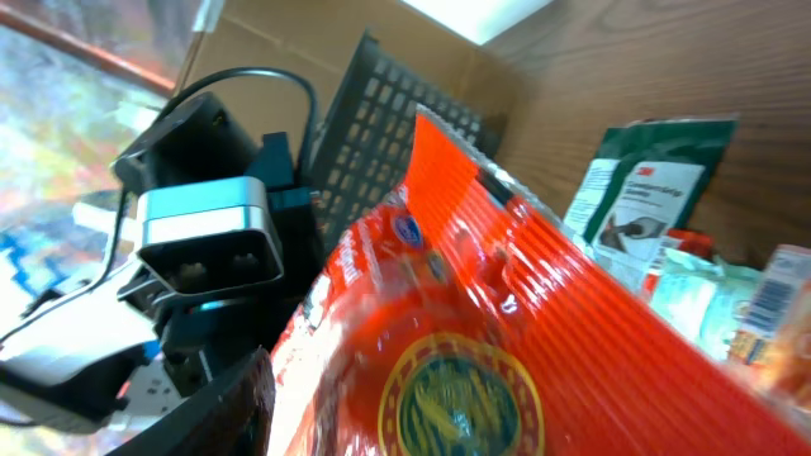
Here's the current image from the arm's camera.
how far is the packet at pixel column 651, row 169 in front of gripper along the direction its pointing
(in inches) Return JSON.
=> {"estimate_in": 11}
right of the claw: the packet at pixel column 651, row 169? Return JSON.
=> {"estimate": true}
